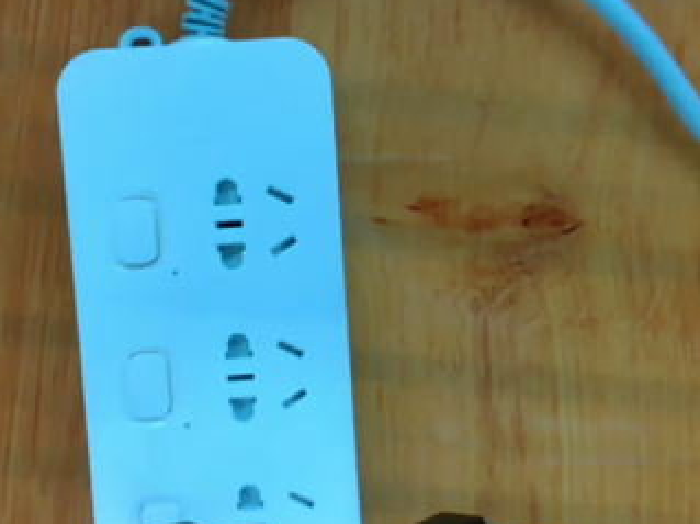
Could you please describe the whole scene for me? A pale power strip with rows of sockets and a switch beside each row lies on a wooden surface, with its lower end cut off by the edge of the photo. A cord comes out of its top end, and part of a cable crosses the top right corner. The wood has a visible grain and a dark reddish-brown knot to the right of the strip.
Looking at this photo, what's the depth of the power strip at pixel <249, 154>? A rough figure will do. 0.27 m
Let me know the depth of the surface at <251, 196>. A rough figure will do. 0.27 m
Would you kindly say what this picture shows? It shows a light-coloured power strip with switches and sockets, lying on a wooden surface.
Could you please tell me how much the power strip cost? I'm afraid the photo doesn't show its price, so I can't tell.
